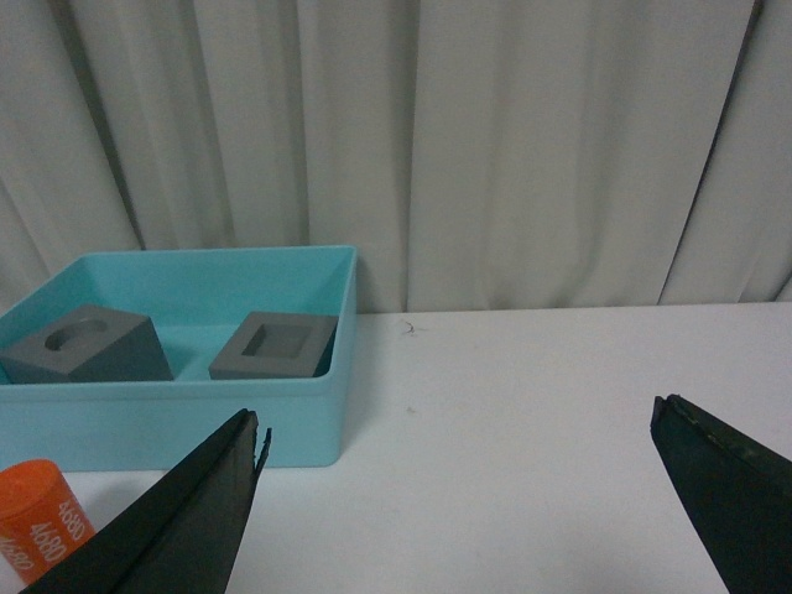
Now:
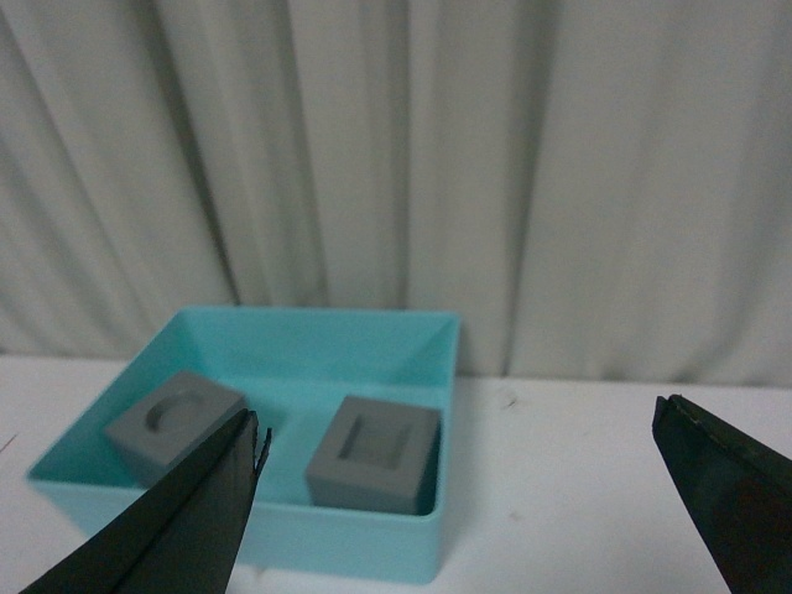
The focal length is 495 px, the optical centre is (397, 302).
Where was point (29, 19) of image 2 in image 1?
out of view
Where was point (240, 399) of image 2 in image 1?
[146, 321]
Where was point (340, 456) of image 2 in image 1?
[245, 353]
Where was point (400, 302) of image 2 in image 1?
[302, 242]
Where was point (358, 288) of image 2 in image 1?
[262, 226]
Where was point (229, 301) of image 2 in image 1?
[134, 247]
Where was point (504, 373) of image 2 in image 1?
[404, 308]
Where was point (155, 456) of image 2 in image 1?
[53, 367]
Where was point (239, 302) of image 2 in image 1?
[144, 248]
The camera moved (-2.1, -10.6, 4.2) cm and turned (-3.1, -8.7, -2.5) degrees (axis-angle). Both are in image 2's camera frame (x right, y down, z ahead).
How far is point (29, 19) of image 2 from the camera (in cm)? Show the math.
Same point in image 1: out of view, so can't triangulate
Depth by eye ≈ 39.3 cm
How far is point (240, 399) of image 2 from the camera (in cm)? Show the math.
Same point in image 1: (146, 321)
Lens distortion: small
Without the rotation = (146, 321) rotated by (3.1, 8.7, 2.5) degrees = (234, 285)
Disparity in y = 285 − 399 = -114 px
Pixels from centre = 285 − 302 = -17 px
Depth = (focal length × move down − pixels from centre × move ahead) / disparity = (495 × (-10.6) − (-17) × 4.2) / (-114) = (-5247 − (-71.4)) / (-114) = -5175.6 / (-114) = 45.4 cm
